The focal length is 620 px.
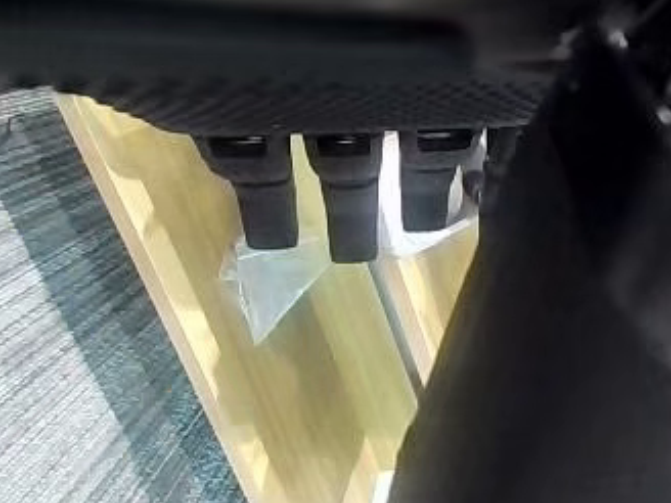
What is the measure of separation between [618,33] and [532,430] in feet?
0.136

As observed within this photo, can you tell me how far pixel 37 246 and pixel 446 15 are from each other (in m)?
0.717

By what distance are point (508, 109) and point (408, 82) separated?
26 millimetres

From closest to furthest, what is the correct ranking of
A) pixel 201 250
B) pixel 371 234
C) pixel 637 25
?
pixel 637 25, pixel 371 234, pixel 201 250

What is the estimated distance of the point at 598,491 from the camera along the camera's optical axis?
6.3cm

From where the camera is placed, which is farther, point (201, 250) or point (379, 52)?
point (201, 250)

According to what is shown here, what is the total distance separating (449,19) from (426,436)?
2.11 inches

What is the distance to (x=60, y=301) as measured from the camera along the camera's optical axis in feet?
2.372

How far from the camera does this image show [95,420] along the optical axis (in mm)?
759

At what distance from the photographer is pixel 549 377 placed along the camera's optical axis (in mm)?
63

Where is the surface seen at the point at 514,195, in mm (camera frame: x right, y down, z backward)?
(20, -6, -66)

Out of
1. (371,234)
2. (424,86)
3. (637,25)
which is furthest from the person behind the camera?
(371,234)

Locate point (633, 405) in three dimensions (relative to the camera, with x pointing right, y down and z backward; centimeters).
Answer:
(2.8, 1.5, -5.8)

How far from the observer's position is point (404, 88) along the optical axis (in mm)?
80

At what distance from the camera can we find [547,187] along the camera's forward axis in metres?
0.061

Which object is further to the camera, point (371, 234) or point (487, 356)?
point (371, 234)

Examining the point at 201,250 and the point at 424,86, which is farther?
the point at 201,250

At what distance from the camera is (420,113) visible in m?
0.092

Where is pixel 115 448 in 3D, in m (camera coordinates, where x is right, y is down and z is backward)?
(-0.248, 0.224, -0.784)

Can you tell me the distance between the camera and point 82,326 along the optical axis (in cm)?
75.0

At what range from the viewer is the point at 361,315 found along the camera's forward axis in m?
0.632

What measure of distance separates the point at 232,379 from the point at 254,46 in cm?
58.0
